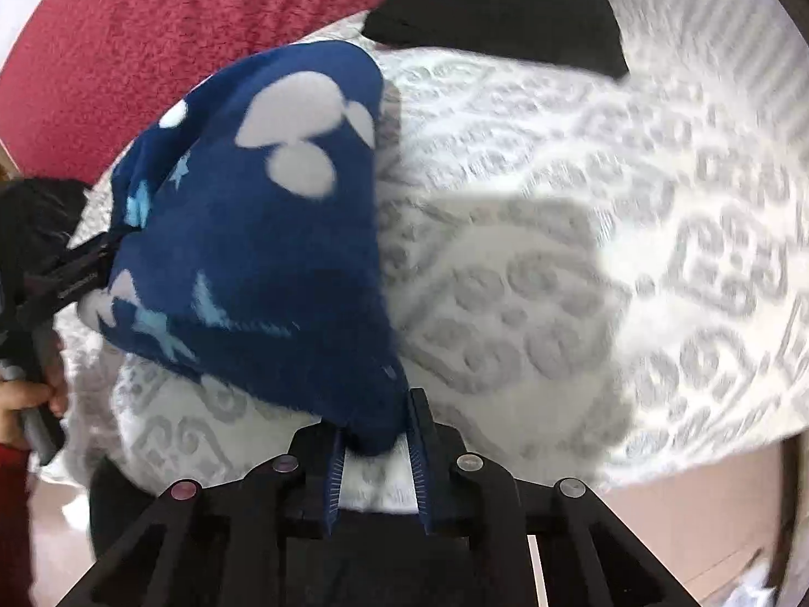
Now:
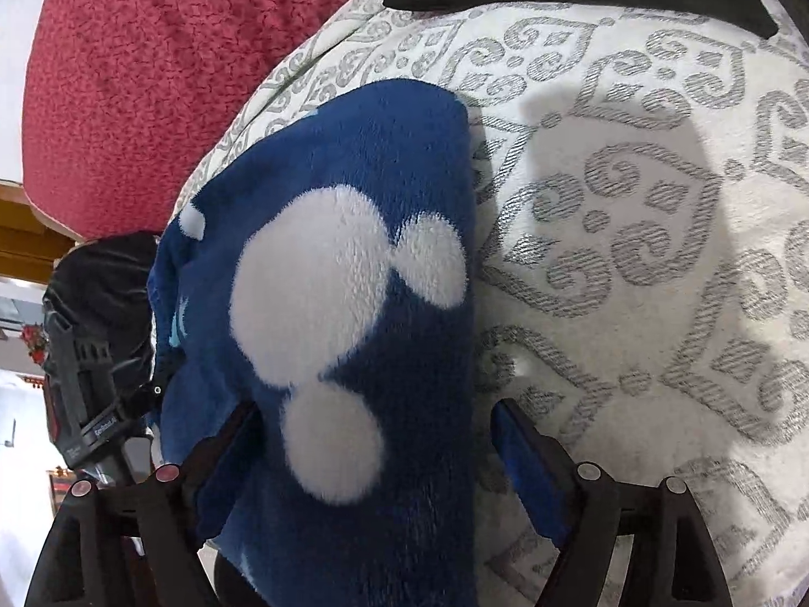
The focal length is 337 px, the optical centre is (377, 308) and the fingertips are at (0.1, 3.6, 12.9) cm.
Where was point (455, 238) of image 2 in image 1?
[372, 124]
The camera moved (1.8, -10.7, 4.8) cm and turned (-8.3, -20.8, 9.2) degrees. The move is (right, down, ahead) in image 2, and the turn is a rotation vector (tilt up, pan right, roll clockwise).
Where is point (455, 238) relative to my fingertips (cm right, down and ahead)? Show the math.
Match in image 1: (372, 124)
Lens distortion: too large to triangulate
Depth ≈ 11.6 cm
Right of the camera = (x − centre x) × depth ÷ focal length = (455 − 377) × 11.6 ÷ 337 = 2.7 cm
Down from the camera = (y − centre y) × depth ÷ focal length = (238 − 308) × 11.6 ÷ 337 = -2.4 cm
Offset = (right, down, depth) − fingertips = (2.7, -2.4, 11.6) − (0.1, 3.6, 12.9) = (2.6, -6.0, -1.3) cm
Between the fingers? no
